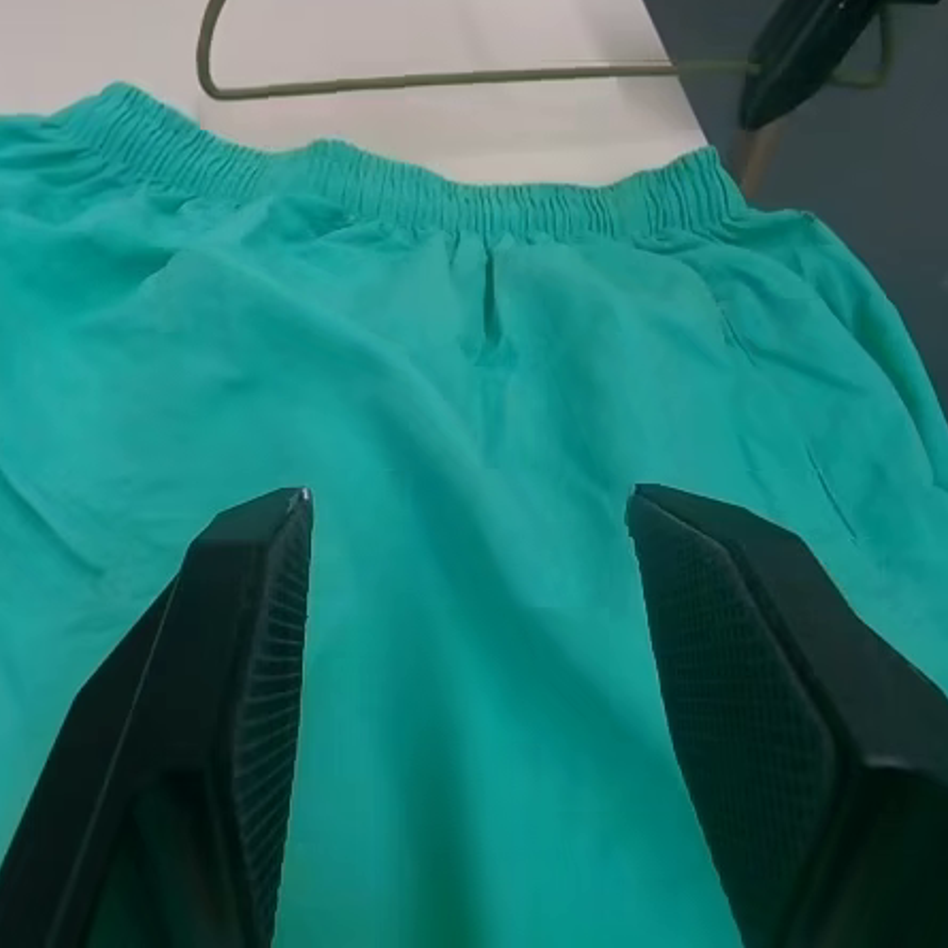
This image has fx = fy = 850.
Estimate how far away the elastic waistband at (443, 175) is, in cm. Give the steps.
Actual size ≈ 22.6 cm
Endpoints: (73, 135), (745, 209)
Apparent size = √((745 - 73)² + (209 - 135)²) = 676 px
Depth = focal length · actual size / apparent size = 850 · 22.6 / 676 = 28.4 cm
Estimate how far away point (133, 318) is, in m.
0.23
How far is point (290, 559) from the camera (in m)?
0.09
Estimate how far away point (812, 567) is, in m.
0.08
